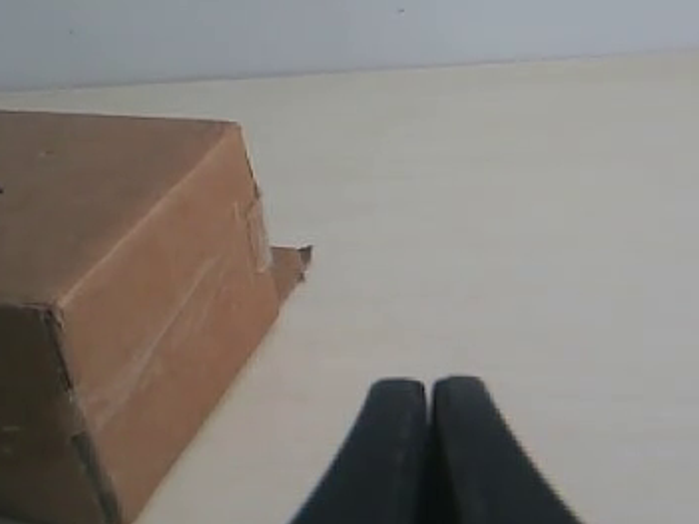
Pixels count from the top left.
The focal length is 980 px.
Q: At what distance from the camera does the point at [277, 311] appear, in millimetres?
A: 473
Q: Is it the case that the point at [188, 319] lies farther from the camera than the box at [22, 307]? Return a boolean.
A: True
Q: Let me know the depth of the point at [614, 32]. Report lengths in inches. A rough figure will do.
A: 25
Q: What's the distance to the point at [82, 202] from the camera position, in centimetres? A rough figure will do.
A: 37
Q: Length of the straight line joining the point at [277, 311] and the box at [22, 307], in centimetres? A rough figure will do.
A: 17
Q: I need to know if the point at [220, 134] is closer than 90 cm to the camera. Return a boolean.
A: True
